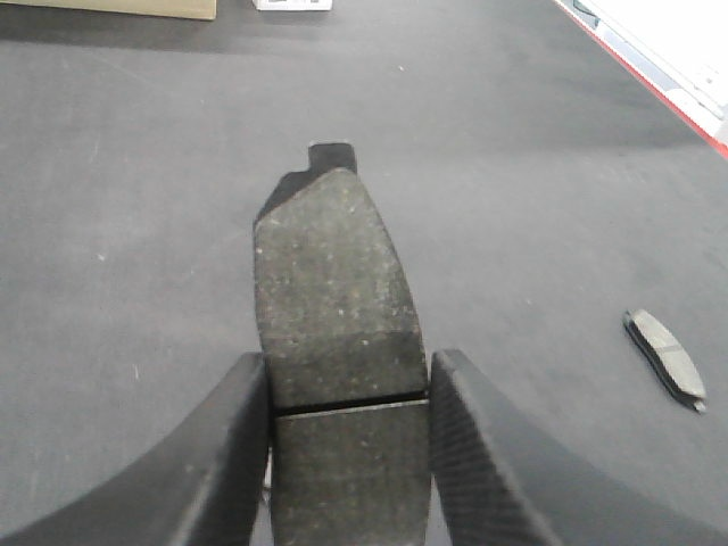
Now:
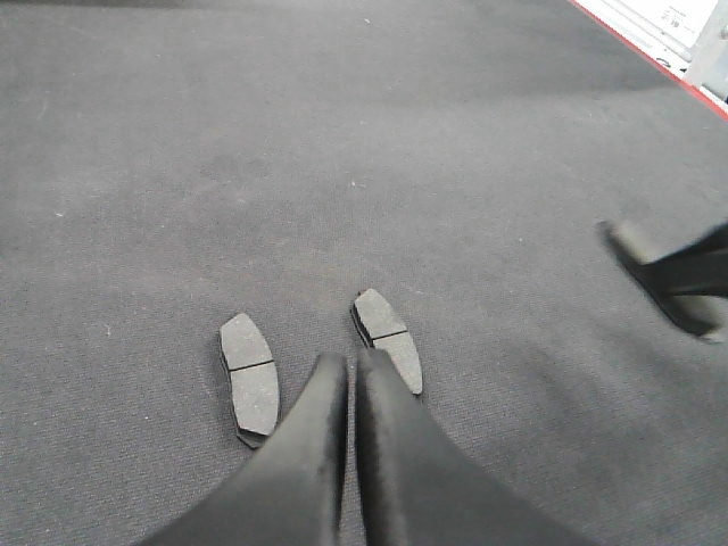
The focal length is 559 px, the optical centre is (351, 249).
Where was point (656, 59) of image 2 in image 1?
[688, 115]
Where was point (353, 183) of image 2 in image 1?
hidden
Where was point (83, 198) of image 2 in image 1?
[124, 242]
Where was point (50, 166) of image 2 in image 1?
[97, 210]
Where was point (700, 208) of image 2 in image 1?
[713, 276]
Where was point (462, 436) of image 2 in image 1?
hidden
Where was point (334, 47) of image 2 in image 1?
[367, 95]
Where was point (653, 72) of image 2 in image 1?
[682, 128]
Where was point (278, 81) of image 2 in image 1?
[310, 129]
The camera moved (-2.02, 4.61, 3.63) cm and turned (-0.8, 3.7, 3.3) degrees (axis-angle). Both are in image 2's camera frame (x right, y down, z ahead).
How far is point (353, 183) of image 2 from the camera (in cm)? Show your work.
Same point in image 1: hidden, so can't triangulate
Depth by eye ≈ 59.4 cm
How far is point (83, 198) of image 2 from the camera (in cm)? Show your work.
Same point in image 1: (124, 242)
Lens distortion: small
With the camera's turn undone = (124, 242) rotated by (0.8, -3.7, -3.3) degrees = (80, 248)
Disparity in y = 248 − 198 = 50 px
Pixels from centre = 248 − 249 = -1 px
Depth = (focal length × move down − pixels from centre × move ahead) ÷ disparity = (559 × 4.61 − (-1) × 3.63) ÷ 50 = (2576.99 − (-3.63)) ÷ 50 = 2580.62 ÷ 50 = 51.6 cm
